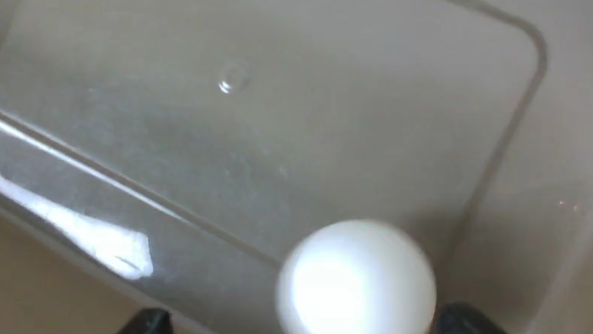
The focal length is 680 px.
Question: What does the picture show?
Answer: A blurry close-up of a round white object in a shiny grey container.

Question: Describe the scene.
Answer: A shiny grey container with a raised or grooved line near its edges fills most of the view. A round white object, brightly lit in the middle, sits at the bottom of the picture, with dark blurry shapes at the lower edge on either side of it. There is a bright reflection at the lower left and a brown surface in the lower left corner.

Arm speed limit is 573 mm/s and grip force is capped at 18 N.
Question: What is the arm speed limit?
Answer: The arm speed limit is 573 mm/s.

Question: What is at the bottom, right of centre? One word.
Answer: Ball

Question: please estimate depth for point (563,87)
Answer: ~204 mm

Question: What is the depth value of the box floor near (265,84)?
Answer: ~226 mm

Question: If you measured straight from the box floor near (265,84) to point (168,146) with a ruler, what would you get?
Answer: ~40 mm

